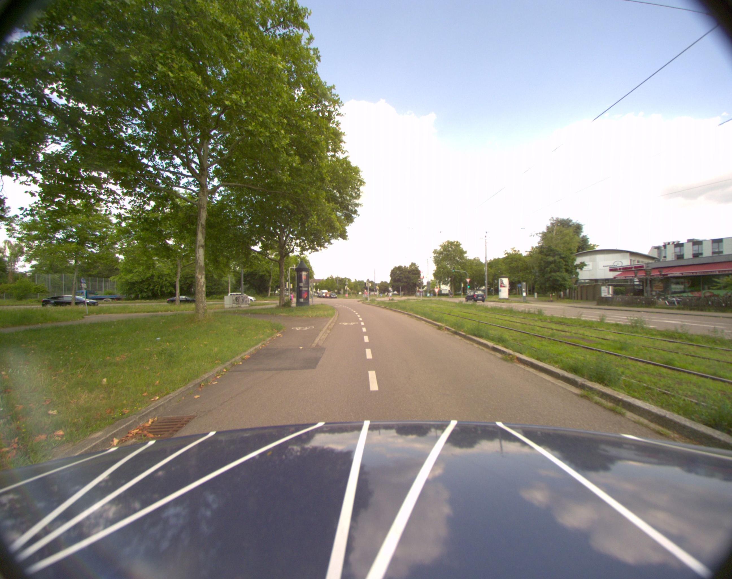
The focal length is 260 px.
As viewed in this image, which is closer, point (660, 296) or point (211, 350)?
point (211, 350)

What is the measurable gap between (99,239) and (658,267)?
5891 centimetres

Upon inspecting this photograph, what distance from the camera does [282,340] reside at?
870 cm

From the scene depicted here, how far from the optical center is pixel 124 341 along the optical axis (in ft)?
23.3

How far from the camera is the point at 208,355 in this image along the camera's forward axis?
6.23 m

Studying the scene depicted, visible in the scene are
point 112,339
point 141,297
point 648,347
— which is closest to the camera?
point 648,347

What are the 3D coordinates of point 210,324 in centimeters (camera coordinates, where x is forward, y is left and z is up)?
(1082, 659, -136)

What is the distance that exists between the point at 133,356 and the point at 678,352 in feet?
43.4

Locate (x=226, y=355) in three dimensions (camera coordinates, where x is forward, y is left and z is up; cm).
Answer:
(615, 337, -150)

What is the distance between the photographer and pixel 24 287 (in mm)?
47918

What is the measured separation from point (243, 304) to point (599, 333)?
31.5 metres

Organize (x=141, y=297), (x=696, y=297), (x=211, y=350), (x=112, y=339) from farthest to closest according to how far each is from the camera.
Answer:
(x=141, y=297) → (x=696, y=297) → (x=112, y=339) → (x=211, y=350)

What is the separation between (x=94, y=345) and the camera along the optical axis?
6737 millimetres

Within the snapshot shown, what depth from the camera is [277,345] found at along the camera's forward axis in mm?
8166

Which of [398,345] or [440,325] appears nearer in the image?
[398,345]

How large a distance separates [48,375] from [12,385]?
0.53 meters

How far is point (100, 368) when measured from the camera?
519 centimetres

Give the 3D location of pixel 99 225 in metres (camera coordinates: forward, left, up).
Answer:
(29.55, 30.83, 7.64)

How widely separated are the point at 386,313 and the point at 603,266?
56.2 metres

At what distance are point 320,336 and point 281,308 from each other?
43.7 ft

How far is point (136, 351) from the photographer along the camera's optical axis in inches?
251

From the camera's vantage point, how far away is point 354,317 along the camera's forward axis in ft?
53.2

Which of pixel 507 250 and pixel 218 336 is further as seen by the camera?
pixel 507 250
